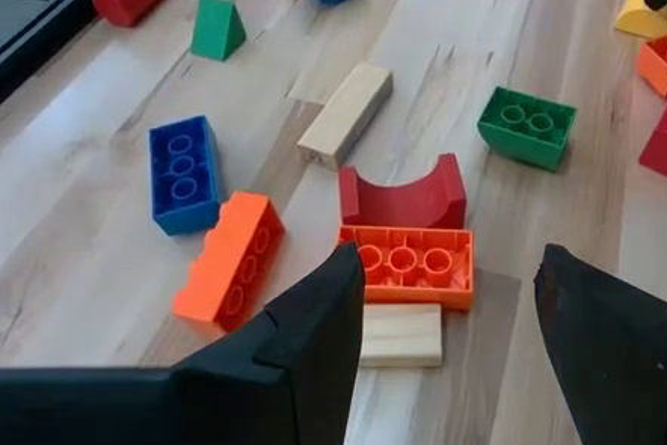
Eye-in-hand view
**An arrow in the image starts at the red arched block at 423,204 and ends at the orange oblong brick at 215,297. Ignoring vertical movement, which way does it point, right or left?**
left

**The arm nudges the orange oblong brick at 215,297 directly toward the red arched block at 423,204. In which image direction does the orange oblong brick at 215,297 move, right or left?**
right

